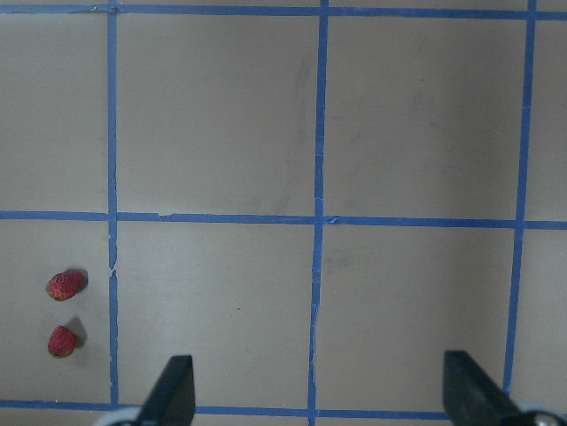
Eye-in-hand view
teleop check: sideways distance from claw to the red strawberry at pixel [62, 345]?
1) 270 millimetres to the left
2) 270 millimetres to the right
1) 270 millimetres to the left
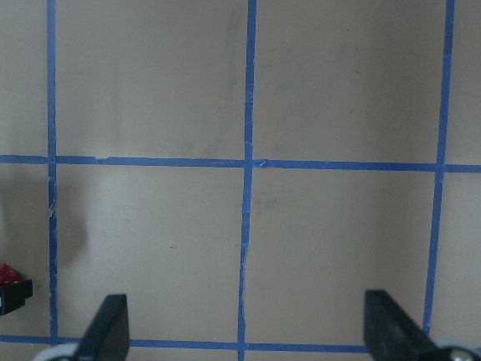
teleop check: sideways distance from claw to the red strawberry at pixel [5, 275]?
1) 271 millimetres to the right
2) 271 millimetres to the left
2) 271 millimetres to the left
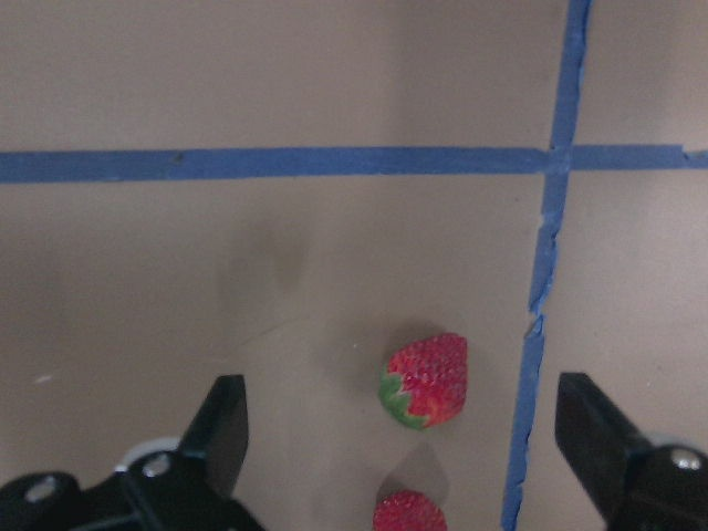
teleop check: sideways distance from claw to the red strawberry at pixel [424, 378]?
9 millimetres to the right
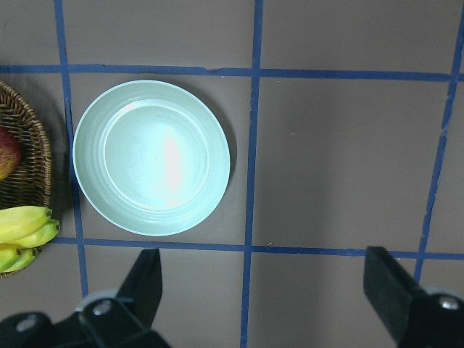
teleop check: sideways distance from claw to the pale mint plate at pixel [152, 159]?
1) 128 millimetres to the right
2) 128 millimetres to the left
2) 128 millimetres to the left
